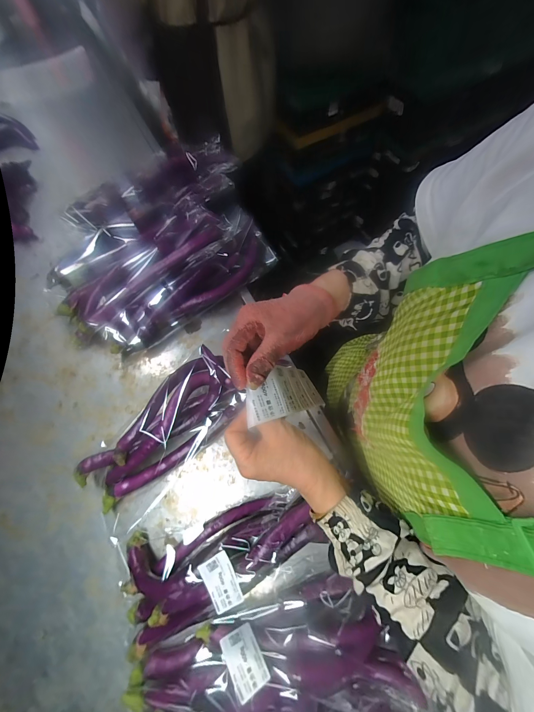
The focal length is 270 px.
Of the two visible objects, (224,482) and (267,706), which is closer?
(267,706)

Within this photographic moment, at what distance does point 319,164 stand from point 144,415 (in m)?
1.077

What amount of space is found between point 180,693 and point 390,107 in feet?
4.767

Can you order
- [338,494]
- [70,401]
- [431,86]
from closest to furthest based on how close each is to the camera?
1. [338,494]
2. [70,401]
3. [431,86]

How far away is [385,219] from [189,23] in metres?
1.095

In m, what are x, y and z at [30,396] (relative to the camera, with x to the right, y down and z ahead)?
(-0.437, 0.074, 0.505)

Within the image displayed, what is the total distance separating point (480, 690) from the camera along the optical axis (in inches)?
7.46

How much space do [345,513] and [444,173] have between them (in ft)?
1.128

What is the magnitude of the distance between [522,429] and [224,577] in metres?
0.364

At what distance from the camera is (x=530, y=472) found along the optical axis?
14.5cm

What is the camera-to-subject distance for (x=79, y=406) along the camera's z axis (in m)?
0.495

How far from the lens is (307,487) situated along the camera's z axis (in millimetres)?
270

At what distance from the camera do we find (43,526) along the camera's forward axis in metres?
0.428

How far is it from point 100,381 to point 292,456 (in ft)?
1.367

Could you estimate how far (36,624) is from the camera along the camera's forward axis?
384 millimetres

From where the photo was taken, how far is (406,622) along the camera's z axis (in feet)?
0.718

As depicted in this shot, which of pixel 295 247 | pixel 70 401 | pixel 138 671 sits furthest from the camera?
pixel 295 247

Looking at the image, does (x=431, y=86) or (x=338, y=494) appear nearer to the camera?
(x=338, y=494)

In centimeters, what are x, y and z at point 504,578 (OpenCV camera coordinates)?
(13.5, 12.6, 15.5)

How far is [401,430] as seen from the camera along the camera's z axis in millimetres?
202

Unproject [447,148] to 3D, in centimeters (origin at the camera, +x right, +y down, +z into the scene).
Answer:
(68.1, -78.6, 103.5)

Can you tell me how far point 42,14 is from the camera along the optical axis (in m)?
0.860

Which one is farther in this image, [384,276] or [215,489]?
[215,489]
